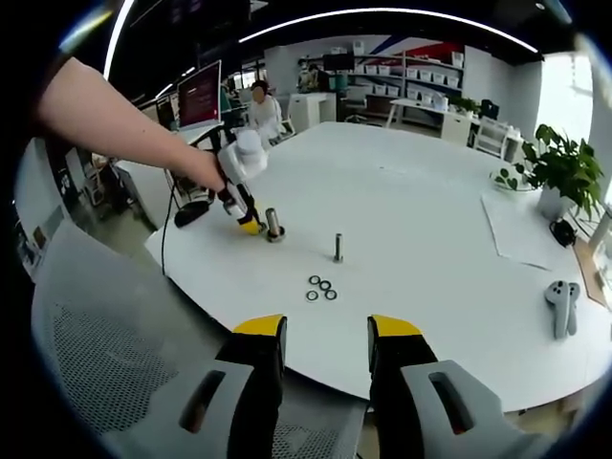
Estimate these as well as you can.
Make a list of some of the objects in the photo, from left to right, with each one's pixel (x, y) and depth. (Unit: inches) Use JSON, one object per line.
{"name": "black computer mouse", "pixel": [189, 212], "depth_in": 18.5}
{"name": "computer monitor", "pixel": [198, 95], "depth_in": 22.3}
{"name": "metal bolt", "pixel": [338, 257], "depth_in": 13.4}
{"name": "white storage bin", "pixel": [369, 69], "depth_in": 157.3}
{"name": "white storage bin", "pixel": [380, 90], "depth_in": 165.1}
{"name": "white storage bin", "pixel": [383, 70], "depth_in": 150.6}
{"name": "white storage bin", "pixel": [411, 73], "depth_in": 137.5}

